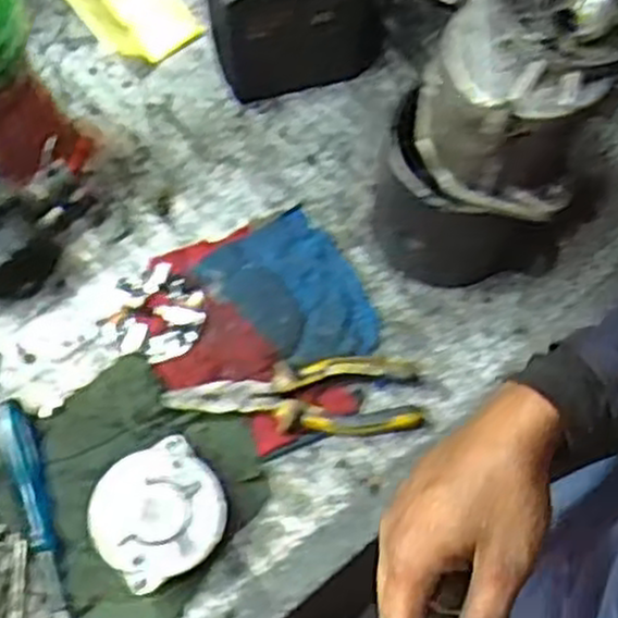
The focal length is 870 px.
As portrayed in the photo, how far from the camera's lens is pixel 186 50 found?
0.732 m

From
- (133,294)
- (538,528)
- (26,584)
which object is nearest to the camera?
(538,528)

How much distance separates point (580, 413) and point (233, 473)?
0.822 ft

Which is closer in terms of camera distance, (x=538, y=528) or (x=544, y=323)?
(x=538, y=528)

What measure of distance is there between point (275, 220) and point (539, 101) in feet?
0.882

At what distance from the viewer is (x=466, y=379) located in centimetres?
63.1

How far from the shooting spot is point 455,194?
1.767 feet

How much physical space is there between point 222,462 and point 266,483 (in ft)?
0.115

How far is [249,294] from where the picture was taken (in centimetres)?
63.6

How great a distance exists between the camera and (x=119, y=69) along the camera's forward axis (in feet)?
2.363

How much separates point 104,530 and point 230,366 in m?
0.144

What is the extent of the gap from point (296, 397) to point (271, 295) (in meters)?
0.080

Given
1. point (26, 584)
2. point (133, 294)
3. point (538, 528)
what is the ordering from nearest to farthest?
1. point (538, 528)
2. point (26, 584)
3. point (133, 294)

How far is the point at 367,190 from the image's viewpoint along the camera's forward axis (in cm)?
68.4

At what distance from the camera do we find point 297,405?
1.961 feet

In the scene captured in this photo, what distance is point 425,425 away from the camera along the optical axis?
2.019ft

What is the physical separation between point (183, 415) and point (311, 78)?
29.8cm

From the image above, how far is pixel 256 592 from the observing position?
57.4 centimetres

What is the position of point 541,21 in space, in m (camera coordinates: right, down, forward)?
(0.124, -0.154, 0.464)

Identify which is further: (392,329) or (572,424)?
(392,329)

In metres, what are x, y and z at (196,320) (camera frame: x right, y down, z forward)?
(-0.082, 0.008, 0.630)

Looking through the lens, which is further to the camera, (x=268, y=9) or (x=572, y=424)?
(x=268, y=9)

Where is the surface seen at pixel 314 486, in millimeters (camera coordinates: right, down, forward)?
(4, 124, 601)
